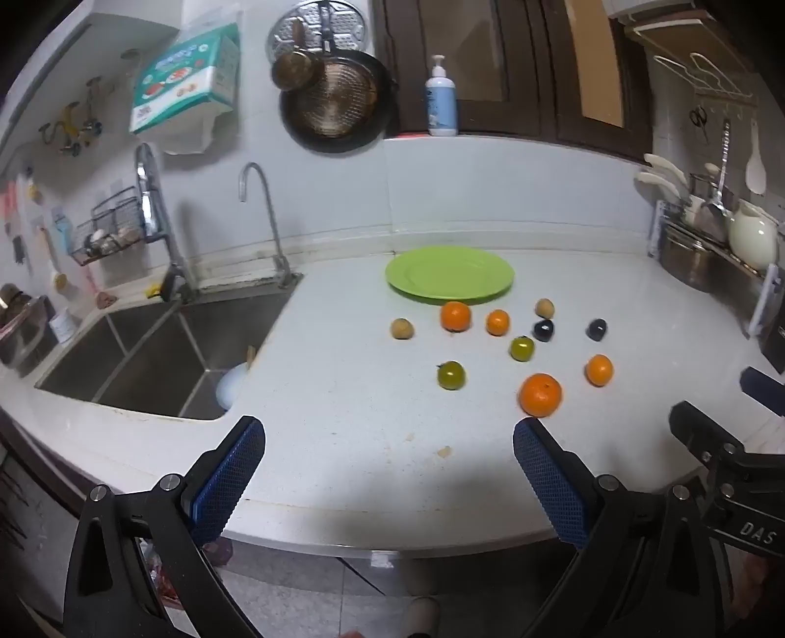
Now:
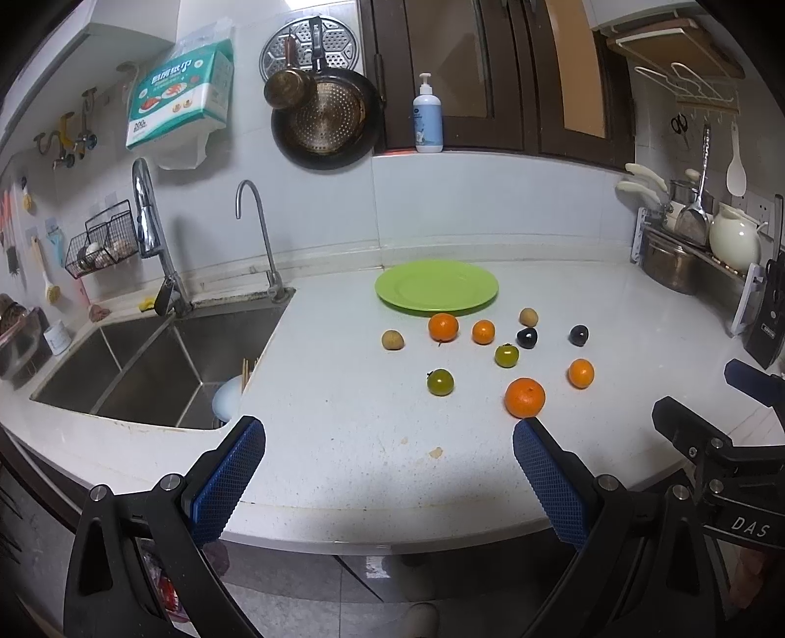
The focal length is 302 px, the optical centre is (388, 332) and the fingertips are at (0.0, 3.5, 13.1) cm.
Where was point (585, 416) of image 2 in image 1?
[603, 417]
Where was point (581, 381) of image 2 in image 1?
[599, 378]
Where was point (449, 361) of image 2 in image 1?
[461, 353]
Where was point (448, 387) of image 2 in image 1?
[460, 381]
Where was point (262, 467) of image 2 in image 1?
[261, 466]
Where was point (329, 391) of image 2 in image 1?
[332, 380]
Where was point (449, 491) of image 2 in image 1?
[456, 494]
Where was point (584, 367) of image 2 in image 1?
[602, 364]
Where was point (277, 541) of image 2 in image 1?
[273, 540]
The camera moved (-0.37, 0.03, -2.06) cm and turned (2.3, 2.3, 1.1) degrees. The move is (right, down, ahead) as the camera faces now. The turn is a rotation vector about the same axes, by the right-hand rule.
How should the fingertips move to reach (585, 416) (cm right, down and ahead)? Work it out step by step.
In image 1: (603, 417)
Lens distortion: too large to triangulate
Depth by eye ≈ 26.1 cm
Right of the camera ≈ 20.7 cm
Down from the camera ≈ 8.9 cm
From the fingertips = (right, down, depth) − fingertips = (20.7, 8.9, 26.1) − (0.0, 3.5, 13.1) = (20.7, 5.4, 13.0) cm
Between the fingers? no
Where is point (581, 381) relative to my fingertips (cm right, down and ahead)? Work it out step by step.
In image 1: (599, 378)
Lens distortion: too large to triangulate
Depth by eye ≈ 28.5 cm
Right of the camera ≈ 21.6 cm
Down from the camera ≈ 5.4 cm
From the fingertips = (right, down, depth) − fingertips = (21.6, 5.4, 28.5) − (0.0, 3.5, 13.1) = (21.6, 1.9, 15.4) cm
Between the fingers? no
